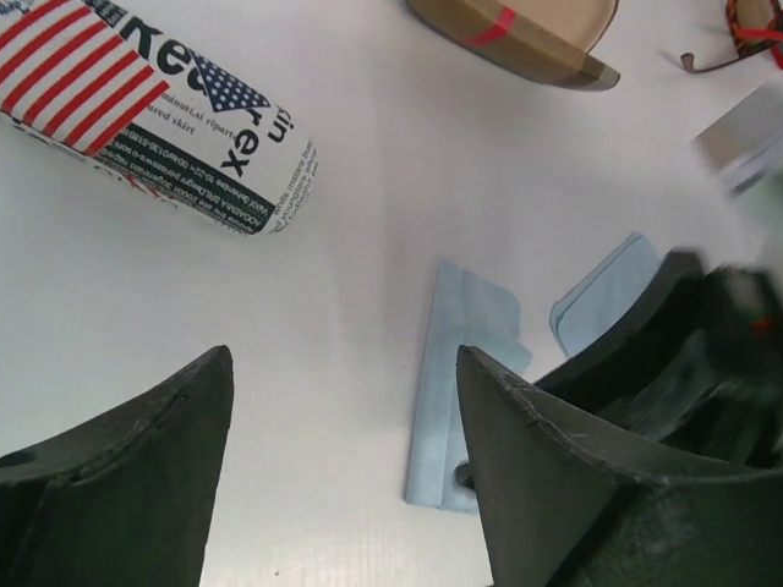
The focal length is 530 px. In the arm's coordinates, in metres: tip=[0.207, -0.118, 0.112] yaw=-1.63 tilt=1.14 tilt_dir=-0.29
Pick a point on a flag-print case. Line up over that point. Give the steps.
Flag-print case: at (60, 64)
Spot straight below the gripper: (240, 378)
Error right in the image: about -0.084 m
Error up in the image: about 0.115 m
Image right, in the arm's axes = (cos(yaw), sin(yaw)) = (cos(-1.63), sin(-1.63)) = (-0.059, -0.998)
Image up, in the arm's axes = (-sin(yaw), cos(yaw)) = (0.998, -0.059)
Move = error right * image right + error up * image up = -0.084 * (-0.059, -0.998) + 0.115 * (0.998, -0.059) = (0.120, 0.077) m
Target = tip + move = (0.207, -0.118) + (0.120, 0.077) = (0.327, -0.041) m
Length of the move = sqrt(0.120^2 + 0.077^2) = 0.143 m
Already lined up (within 0.02 m)? 0.143 >= 0.02, so no
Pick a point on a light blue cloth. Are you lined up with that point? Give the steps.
Light blue cloth: at (475, 312)
Spot straight below the gripper: (240, 378)
Error right in the image: about 0.141 m
Error up in the image: about 0.042 m
Image right, in the arm's axes = (cos(yaw), sin(yaw)) = (cos(-1.63), sin(-1.63)) = (-0.059, -0.998)
Image up, in the arm's axes = (-sin(yaw), cos(yaw)) = (0.998, -0.059)
Move = error right * image right + error up * image up = 0.141 * (-0.059, -0.998) + 0.042 * (0.998, -0.059) = (0.034, -0.143) m
Target = tip + move = (0.207, -0.118) + (0.034, -0.143) = (0.241, -0.261) m
Length of the move = sqrt(0.034^2 + (-0.143)^2) = 0.147 m
Lined up (within 0.02 m)? 0.147 >= 0.02, so no
